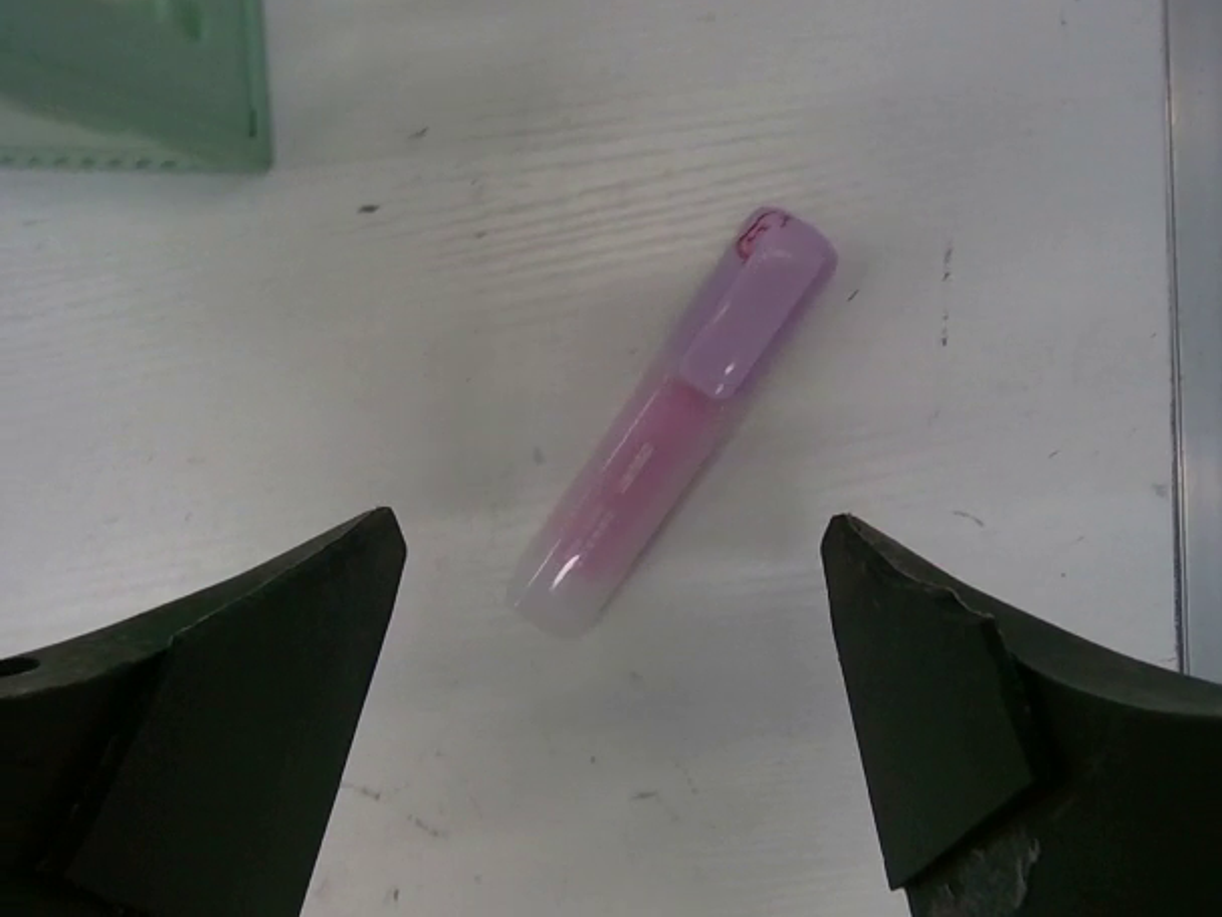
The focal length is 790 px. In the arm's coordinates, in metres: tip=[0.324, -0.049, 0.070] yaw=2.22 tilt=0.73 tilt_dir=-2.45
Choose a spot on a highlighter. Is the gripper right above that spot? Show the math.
Highlighter: pixel (674, 425)
Where the gripper would land: (625, 482)
Gap right in the picture ≈ 0.012 m
Gap up in the picture ≈ 0.015 m
Picture right, in the arm's axes = (cos(yaw), sin(yaw)) = (cos(2.22), sin(2.22)) = (-0.605, 0.797)
Picture up, in the arm's axes = (-sin(yaw), cos(yaw)) = (-0.797, -0.605)
Move = gap right * picture right + gap up * picture up = 0.012 * (-0.605, 0.797) + 0.015 * (-0.797, -0.605) = (-0.019, 0.000) m
New position = tip + move = (0.324, -0.049) + (-0.019, 0.000) = (0.305, -0.049) m
Distance to move = sqrt((-0.019)^2 + 0.000^2) = 0.019 m
Lined up (within 0.02 m)? 0.019 < 0.02, so yes
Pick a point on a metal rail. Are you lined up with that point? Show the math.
Metal rail: pixel (1214, 314)
Where the gripper would land: (625, 482)
Gap right in the picture ≈ 0.149 m
Gap up in the picture ≈ 0.043 m
Picture right, in the arm's axes = (cos(yaw), sin(yaw)) = (cos(2.22), sin(2.22)) = (-0.605, 0.797)
Picture up, in the arm's axes = (-sin(yaw), cos(yaw)) = (-0.797, -0.605)
Move = gap right * picture right + gap up * picture up = 0.149 * (-0.605, 0.797) + 0.043 * (-0.797, -0.605) = (-0.124, 0.093) m
New position = tip + move = (0.324, -0.049) + (-0.124, 0.093) = (0.200, 0.044) m
Distance to move = sqrt((-0.124)^2 + 0.093^2) = 0.155 m
Lined up (within 0.02 m)? 0.155 >= 0.02, so no
